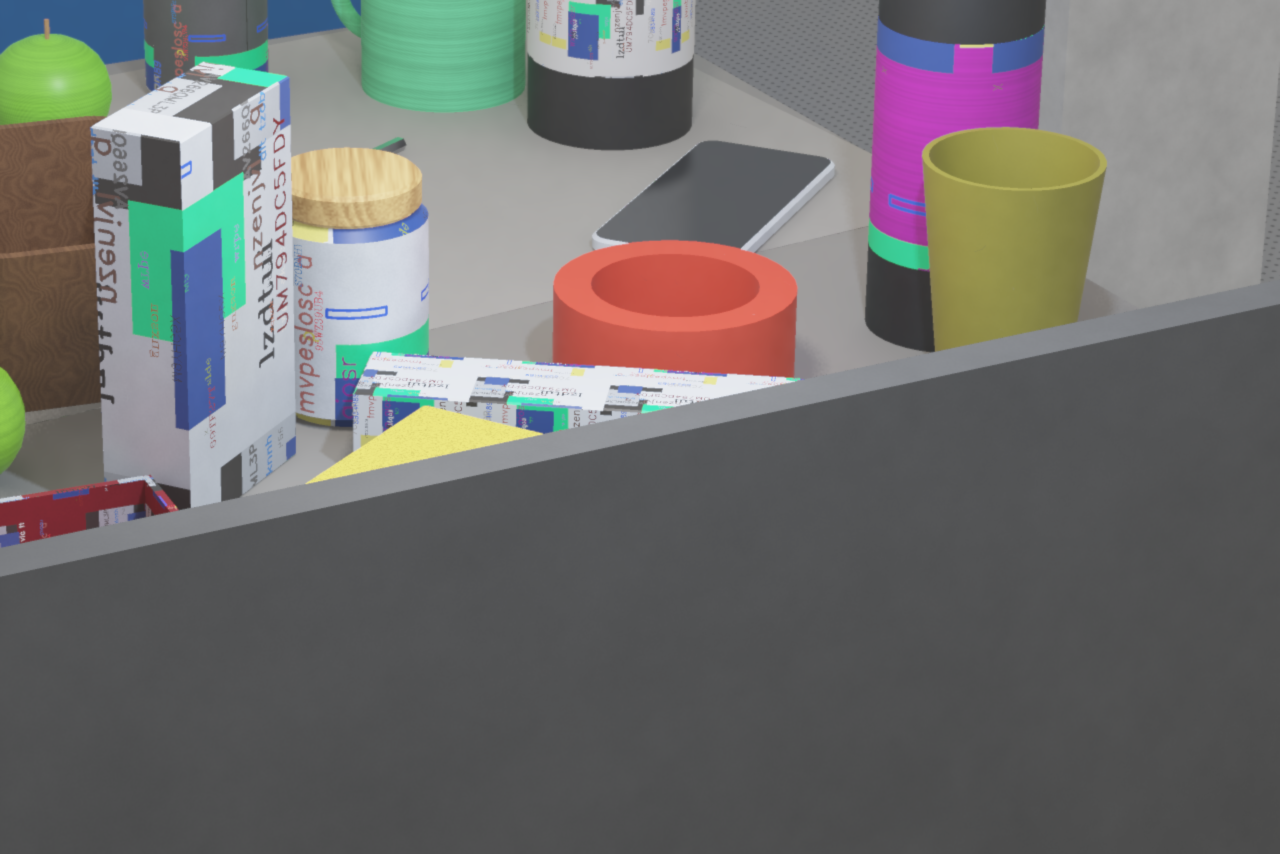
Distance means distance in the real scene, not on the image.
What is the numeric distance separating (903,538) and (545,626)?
149 millimetres

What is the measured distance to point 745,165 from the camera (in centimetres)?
206.1

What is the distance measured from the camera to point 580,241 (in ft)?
6.50

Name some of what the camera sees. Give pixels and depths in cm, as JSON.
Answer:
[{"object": "phone", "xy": [720, 197], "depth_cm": 201.8}]

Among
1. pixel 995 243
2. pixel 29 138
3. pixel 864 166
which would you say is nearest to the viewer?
pixel 995 243

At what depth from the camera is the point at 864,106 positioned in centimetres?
413.5

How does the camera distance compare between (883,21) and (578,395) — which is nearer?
(578,395)

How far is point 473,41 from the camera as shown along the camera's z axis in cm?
213.9

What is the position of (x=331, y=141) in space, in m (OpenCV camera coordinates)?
(-0.162, -0.150, 2.106)

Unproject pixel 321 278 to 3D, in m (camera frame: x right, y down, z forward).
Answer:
(-0.138, -0.064, 1.738)

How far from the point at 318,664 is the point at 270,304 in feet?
1.17

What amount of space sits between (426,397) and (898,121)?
0.893 feet

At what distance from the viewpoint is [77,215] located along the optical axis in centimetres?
192.9

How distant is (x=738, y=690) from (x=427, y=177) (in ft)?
2.14

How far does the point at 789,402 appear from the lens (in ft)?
4.70

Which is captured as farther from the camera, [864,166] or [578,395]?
[864,166]

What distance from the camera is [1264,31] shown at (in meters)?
3.40

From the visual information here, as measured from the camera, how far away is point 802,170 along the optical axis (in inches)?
80.93
